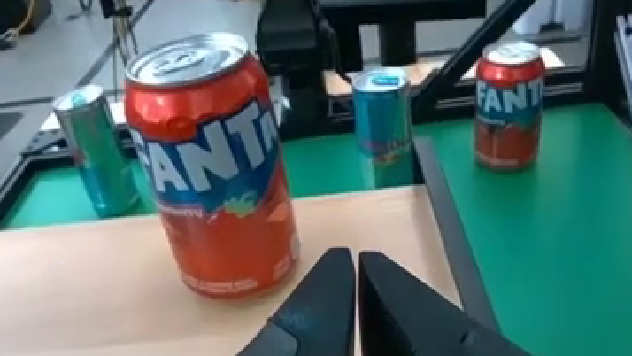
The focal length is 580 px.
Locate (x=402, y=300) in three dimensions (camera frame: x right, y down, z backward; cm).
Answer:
(1.2, 1.7, -8.2)

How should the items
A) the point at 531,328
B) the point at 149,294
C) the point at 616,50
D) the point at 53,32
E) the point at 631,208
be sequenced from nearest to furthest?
the point at 149,294 → the point at 531,328 → the point at 631,208 → the point at 616,50 → the point at 53,32

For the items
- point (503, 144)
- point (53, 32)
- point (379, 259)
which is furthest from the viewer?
point (53, 32)

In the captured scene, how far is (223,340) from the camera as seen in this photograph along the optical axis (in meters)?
0.270

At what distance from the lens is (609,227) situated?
1.704 ft

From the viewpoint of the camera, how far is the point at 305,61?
66.5 cm

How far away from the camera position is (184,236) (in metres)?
0.268

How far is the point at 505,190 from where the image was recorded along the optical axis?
0.580 metres

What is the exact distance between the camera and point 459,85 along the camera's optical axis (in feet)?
2.409

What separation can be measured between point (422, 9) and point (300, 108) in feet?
1.224

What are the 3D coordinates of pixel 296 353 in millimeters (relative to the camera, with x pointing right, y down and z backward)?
(-2, 20, -65)

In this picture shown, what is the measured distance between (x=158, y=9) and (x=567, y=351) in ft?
12.867

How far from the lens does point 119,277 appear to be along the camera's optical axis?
1.041 ft

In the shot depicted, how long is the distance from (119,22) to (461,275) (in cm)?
112.6

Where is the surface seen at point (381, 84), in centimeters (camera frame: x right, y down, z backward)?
(5.9, -8.5, -51.9)

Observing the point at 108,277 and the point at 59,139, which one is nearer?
the point at 108,277

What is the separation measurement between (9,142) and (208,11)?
1.572m

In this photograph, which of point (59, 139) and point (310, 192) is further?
point (59, 139)

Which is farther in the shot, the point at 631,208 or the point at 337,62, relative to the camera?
the point at 337,62

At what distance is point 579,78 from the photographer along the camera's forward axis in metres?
0.727

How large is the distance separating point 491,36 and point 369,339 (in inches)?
24.85

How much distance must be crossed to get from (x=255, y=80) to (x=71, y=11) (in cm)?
466.9

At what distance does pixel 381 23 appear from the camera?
977mm
